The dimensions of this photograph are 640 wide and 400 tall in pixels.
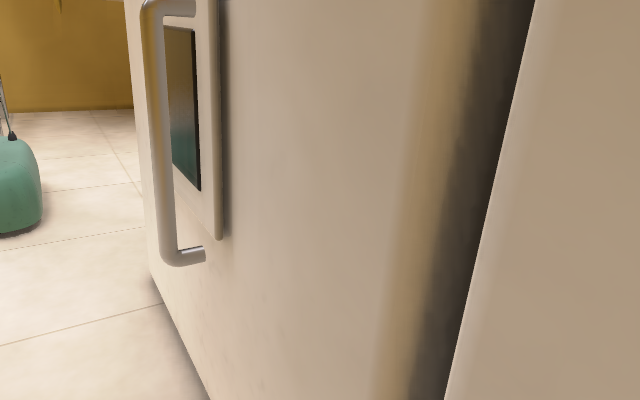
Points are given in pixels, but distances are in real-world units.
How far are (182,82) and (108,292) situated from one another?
744 millimetres

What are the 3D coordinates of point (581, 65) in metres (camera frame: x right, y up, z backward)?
(0.100, 0.051, -0.164)

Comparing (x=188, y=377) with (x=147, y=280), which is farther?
(x=147, y=280)

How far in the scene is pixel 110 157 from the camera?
6.832 feet

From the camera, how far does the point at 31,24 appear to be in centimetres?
269.7

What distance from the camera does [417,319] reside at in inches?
11.43

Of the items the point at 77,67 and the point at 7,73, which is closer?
the point at 7,73

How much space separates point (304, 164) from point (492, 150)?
150 mm

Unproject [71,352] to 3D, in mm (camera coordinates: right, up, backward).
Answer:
(-510, -313, -881)

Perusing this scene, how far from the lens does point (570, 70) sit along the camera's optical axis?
168 millimetres

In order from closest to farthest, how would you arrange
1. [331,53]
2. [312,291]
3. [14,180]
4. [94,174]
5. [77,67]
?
[331,53] < [312,291] < [14,180] < [94,174] < [77,67]

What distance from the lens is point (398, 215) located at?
269mm

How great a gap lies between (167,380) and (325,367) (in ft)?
1.898

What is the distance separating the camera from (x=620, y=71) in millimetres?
154

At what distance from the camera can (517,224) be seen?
0.198 metres

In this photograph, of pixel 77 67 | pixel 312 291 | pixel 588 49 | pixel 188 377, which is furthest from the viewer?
pixel 77 67

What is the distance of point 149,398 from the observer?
788mm

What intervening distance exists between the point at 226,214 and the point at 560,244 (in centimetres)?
42.2

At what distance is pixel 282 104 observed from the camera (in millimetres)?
373

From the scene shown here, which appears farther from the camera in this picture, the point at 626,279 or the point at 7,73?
the point at 7,73

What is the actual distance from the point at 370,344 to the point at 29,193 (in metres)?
1.383

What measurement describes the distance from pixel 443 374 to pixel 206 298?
449 millimetres

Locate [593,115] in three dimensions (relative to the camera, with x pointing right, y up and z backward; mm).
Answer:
(104, 32, -163)
